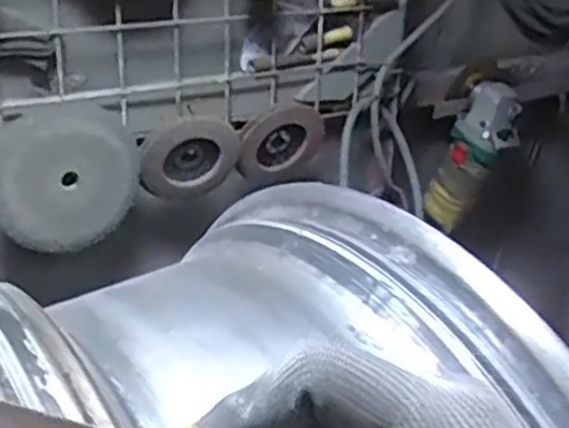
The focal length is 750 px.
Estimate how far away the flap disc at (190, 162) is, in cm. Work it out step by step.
Edges: (140, 157), (238, 157)
True span ≈ 8.9 cm
Apparent span = 238 − 140 = 98 px
Depth = focal length × true span ÷ apparent span = 750 × 8.9 ÷ 98 = 68.1 cm
